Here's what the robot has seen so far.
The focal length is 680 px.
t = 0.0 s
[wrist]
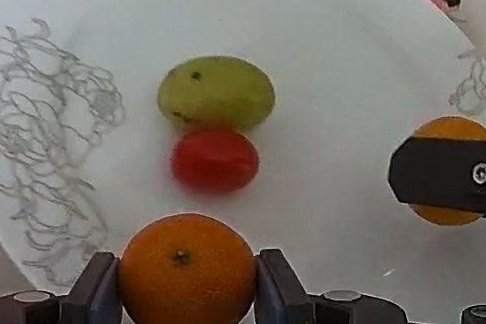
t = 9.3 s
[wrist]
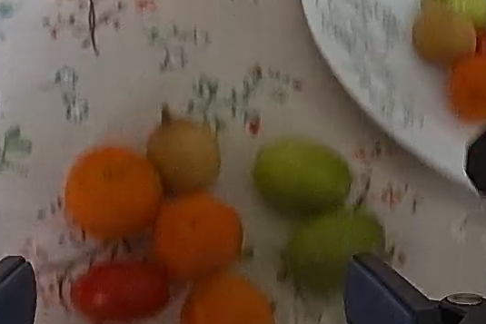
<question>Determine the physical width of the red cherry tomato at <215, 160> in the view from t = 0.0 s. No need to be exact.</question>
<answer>Roughly 28 mm.</answer>
